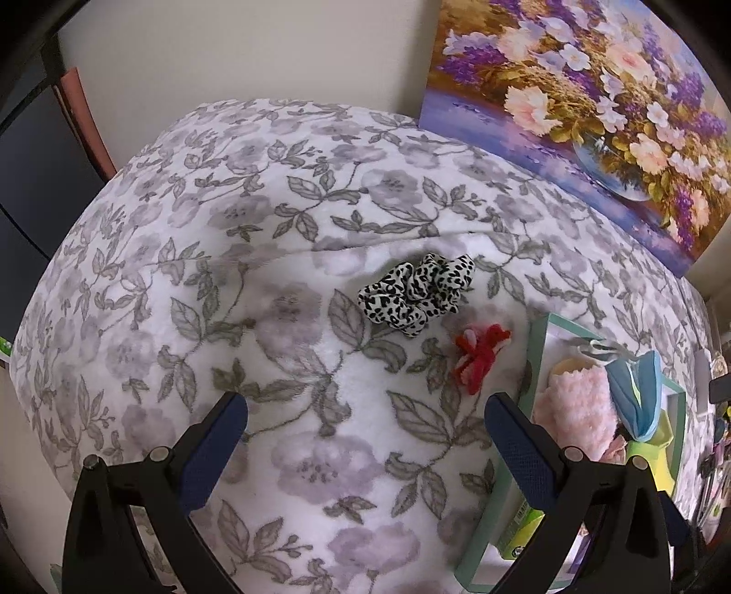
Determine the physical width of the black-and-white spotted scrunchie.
50 mm
